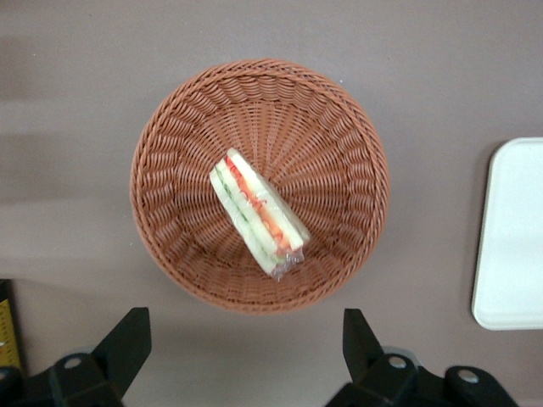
Question: dist the cream tray at pixel (512, 237) to the round reddish-brown wicker basket at pixel (170, 128) (centimetres)? Tell me briefly.
Answer: Best guess: 46.4 centimetres.

Question: In the actual world, the spot at pixel (43, 16) is how far from the spot at pixel (54, 338) (centimetres)? Tell me briefly.
Answer: About 42.5 centimetres, straight-line.

Question: How far apart are the sandwich at pixel (257, 212) and the spot at pixel (42, 24) in real space, point to point (centimetres)? Tell me briefly.
Answer: Around 33.4 centimetres.

Question: Give the depth of the spot at pixel (165, 52) relative to the camera. Answer in centimetres. Answer in a sentence.
Answer: I'd estimate 38.7 centimetres.

